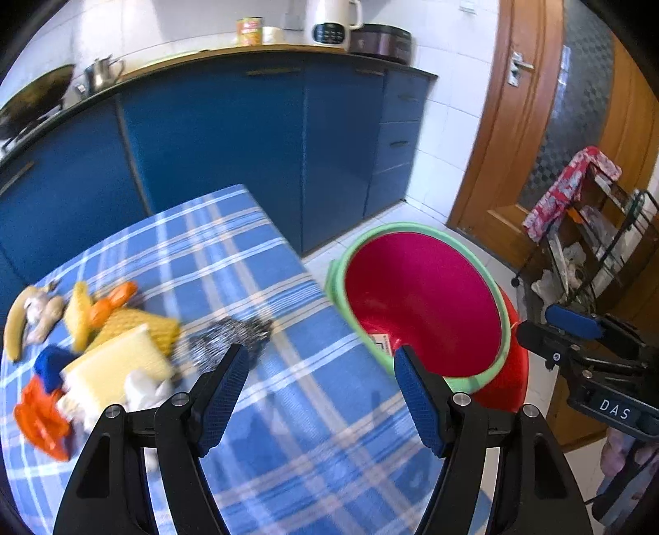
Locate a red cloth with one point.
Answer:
[572,184]

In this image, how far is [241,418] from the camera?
168 mm

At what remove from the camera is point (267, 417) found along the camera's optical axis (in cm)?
17.1

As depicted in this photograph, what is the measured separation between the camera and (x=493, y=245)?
1.117 metres

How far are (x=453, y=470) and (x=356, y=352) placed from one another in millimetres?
168

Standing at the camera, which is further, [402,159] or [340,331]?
[402,159]

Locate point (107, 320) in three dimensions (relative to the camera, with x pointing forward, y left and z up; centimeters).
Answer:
(17.6, 20.8, -3.8)

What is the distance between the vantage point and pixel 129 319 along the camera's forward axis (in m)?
0.186

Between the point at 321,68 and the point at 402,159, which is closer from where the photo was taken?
the point at 321,68

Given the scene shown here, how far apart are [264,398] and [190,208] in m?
0.313

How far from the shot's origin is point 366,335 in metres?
0.231

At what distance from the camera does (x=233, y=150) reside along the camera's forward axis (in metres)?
0.535

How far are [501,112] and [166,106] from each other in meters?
1.219

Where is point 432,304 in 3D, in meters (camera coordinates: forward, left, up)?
(0.425, -0.194, -0.042)

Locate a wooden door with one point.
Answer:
[548, 123]

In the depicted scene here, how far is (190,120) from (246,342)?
0.507 meters

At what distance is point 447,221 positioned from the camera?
4.134 feet

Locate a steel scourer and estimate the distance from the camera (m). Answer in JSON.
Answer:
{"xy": [224, 340], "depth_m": 0.172}

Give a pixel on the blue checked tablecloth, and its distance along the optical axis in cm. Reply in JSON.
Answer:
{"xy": [230, 263], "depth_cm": 27.4}

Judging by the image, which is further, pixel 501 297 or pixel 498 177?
pixel 498 177

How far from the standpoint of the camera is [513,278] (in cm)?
101.7
